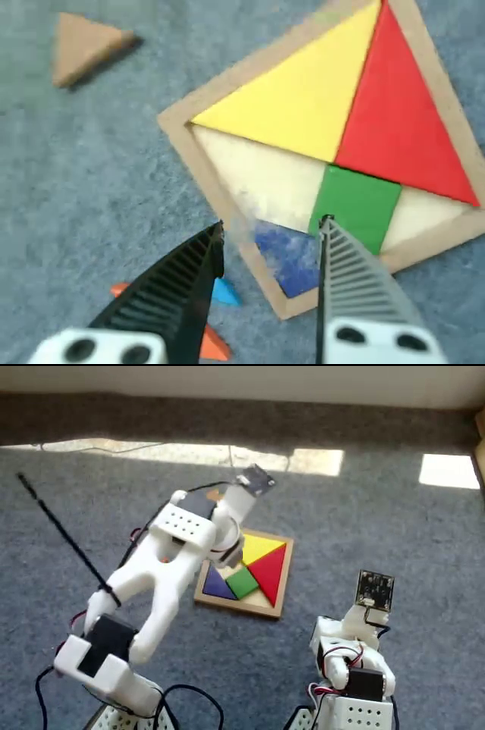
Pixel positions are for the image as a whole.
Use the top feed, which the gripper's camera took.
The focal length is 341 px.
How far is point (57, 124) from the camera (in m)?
0.178
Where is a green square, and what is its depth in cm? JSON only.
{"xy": [356, 205], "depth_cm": 16.2}
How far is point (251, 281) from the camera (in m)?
0.188
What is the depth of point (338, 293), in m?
0.089
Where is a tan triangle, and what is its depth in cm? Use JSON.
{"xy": [83, 45], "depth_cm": 15.8}
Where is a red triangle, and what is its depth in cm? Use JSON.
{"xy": [394, 129], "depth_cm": 15.2}
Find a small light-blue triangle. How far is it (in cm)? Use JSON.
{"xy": [225, 292], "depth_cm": 18.1}
